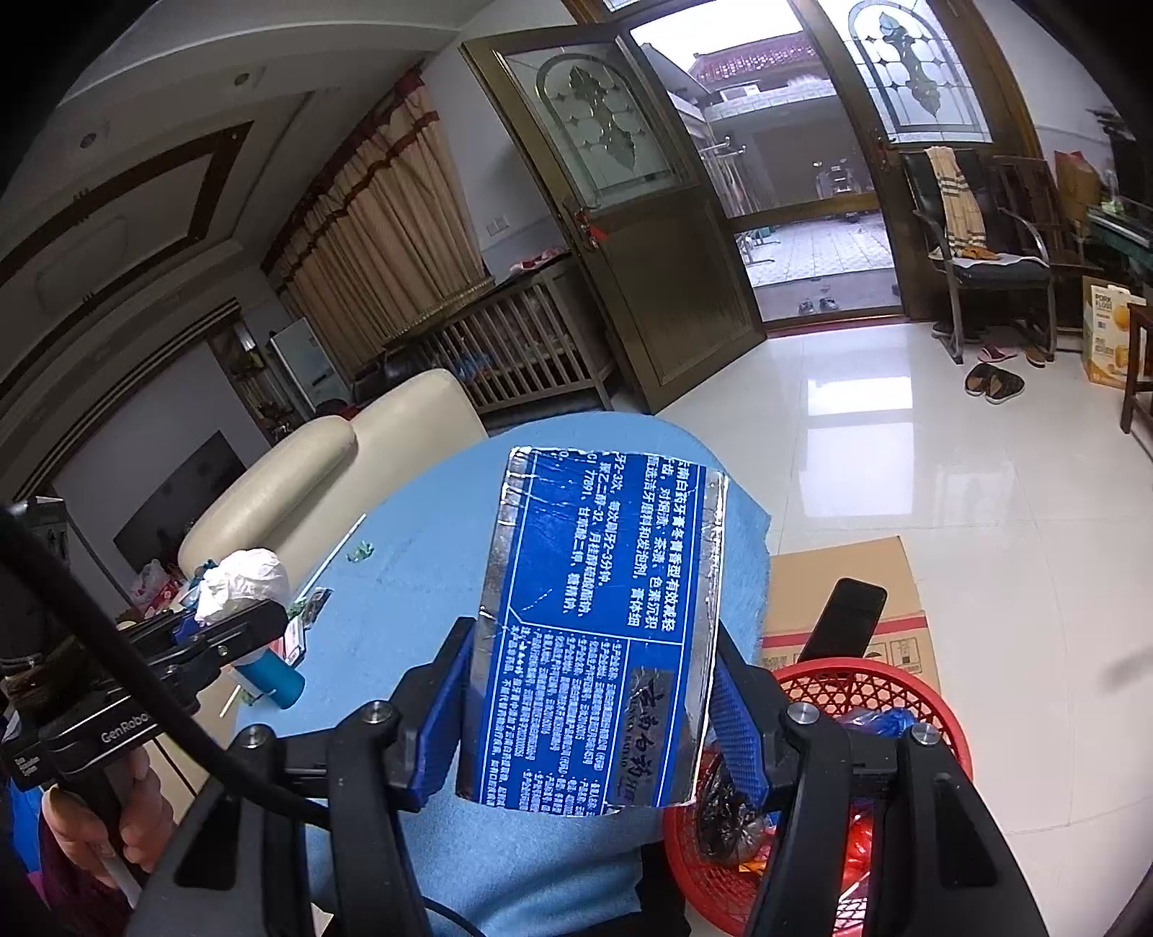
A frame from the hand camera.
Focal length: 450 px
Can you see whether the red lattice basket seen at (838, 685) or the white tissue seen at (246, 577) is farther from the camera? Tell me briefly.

It's the red lattice basket.

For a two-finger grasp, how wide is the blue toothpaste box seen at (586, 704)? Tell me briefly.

I'd say 5.2 centimeters.

